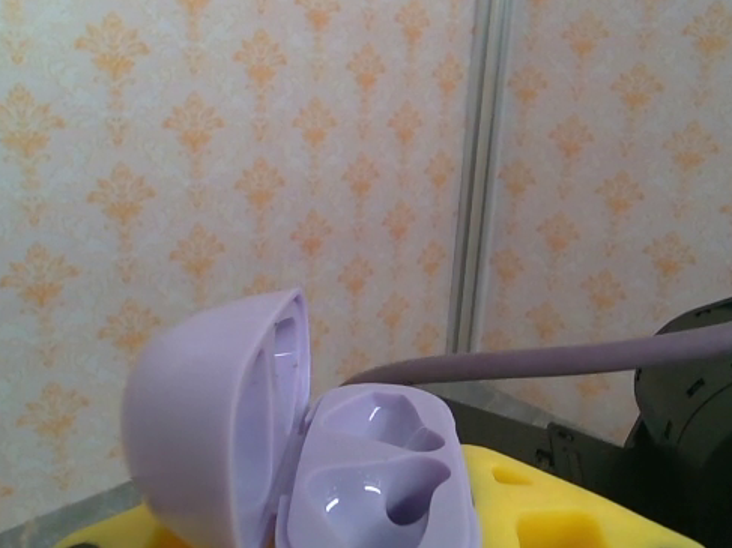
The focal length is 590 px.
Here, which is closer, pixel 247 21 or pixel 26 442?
pixel 26 442

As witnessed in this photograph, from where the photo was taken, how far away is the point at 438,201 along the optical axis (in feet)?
2.675

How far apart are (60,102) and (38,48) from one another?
4.2 cm

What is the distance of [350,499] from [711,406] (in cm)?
12.3

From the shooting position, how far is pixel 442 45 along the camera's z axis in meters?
0.745

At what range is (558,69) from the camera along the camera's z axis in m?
0.733

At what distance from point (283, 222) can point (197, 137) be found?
0.447 feet

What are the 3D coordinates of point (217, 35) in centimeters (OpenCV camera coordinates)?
(-13.7, -22.1, 54.0)

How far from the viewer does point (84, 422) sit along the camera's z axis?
0.543m

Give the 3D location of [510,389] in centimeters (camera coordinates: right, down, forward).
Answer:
(21.2, 16.9, 86.8)

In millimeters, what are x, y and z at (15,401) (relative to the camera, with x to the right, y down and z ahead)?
(-295, 108, 497)

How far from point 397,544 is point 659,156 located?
70.6 cm

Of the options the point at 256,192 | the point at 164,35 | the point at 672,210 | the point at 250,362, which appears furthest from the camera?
the point at 672,210

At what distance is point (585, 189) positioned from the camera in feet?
2.415

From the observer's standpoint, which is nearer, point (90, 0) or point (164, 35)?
point (90, 0)

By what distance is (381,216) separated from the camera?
0.746 meters

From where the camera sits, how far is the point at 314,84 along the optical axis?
0.628 m

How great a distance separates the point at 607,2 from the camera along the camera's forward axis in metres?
0.676

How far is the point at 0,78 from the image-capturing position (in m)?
0.434

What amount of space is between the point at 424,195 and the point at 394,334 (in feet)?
0.636

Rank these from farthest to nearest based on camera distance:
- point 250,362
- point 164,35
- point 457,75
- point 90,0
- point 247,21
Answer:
1. point 457,75
2. point 247,21
3. point 164,35
4. point 90,0
5. point 250,362

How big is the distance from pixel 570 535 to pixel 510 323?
806 mm
